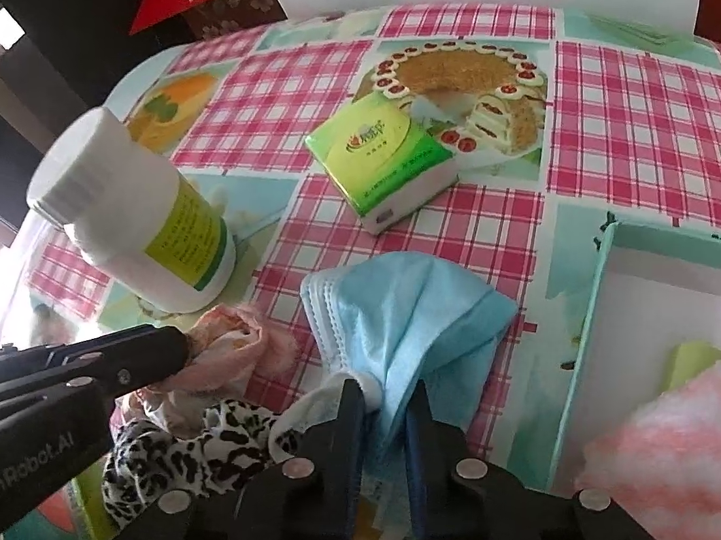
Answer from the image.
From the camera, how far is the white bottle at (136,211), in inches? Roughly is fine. 5
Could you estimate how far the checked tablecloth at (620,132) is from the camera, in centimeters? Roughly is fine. 16
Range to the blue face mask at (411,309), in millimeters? 123
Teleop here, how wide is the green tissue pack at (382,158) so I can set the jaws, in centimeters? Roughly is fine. 5
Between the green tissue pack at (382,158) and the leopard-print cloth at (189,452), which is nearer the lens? leopard-print cloth
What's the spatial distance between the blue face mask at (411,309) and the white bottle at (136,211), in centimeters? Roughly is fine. 11
